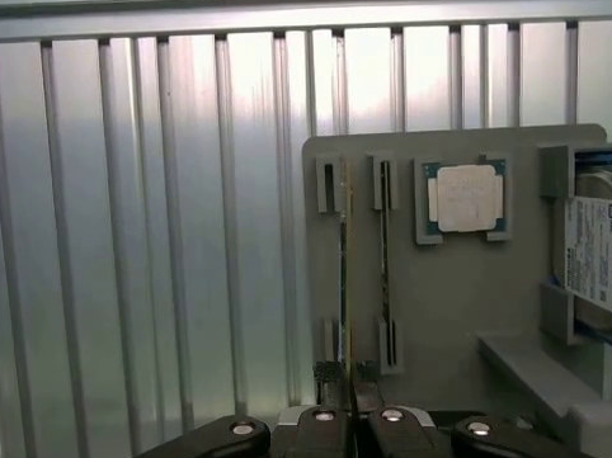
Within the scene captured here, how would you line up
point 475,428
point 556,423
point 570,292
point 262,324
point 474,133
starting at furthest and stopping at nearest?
point 262,324 → point 474,133 → point 570,292 → point 556,423 → point 475,428

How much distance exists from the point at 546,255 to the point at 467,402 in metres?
0.12

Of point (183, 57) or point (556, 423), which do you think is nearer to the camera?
point (556, 423)

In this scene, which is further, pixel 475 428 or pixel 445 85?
pixel 445 85

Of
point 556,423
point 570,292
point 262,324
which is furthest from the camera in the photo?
point 262,324

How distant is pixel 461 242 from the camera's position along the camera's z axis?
13.41 inches

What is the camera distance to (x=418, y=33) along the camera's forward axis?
1.100 ft

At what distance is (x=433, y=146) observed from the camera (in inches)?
13.18

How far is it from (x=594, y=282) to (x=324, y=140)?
18.7 cm

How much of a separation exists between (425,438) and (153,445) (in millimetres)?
329

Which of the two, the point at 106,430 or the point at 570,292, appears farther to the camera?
the point at 106,430

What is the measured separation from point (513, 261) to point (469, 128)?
0.10 m

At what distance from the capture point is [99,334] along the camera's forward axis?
0.36m

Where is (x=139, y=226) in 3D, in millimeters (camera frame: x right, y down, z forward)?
(-117, -2, 353)

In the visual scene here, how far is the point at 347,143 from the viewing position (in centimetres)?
33.7

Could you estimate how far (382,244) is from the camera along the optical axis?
33.4 centimetres

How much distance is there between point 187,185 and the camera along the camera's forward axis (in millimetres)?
350

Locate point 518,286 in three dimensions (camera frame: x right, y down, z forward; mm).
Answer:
(148, 40, 343)

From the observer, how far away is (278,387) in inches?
14.30

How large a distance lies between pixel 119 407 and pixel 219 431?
1.009 feet

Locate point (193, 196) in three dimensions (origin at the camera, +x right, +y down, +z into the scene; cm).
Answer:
(-7.8, -2.3, 35.0)

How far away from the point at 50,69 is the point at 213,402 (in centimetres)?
26.3

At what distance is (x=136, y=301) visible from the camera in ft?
1.18
